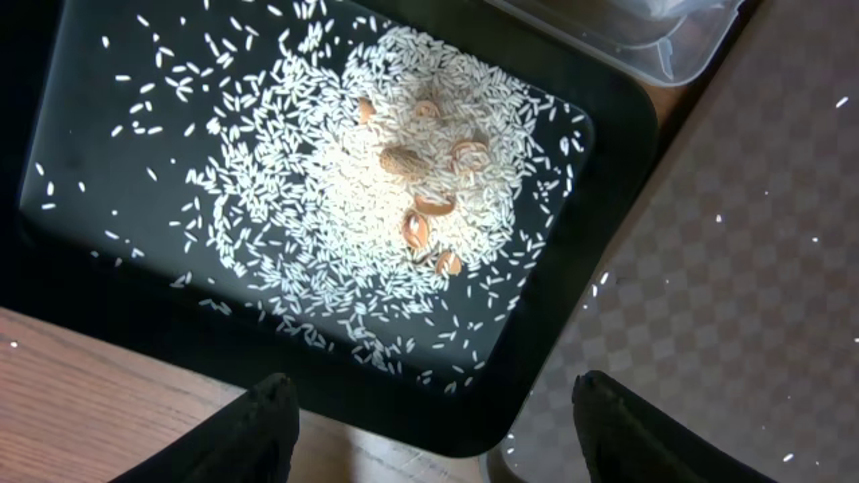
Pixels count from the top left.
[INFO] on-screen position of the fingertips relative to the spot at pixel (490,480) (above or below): Above.
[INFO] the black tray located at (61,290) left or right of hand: Left.
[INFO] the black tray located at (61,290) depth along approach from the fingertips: 95 millimeters.
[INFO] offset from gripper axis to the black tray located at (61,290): Left 168 millimeters / down 34 millimeters.
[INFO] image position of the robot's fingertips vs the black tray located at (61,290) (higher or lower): Lower.
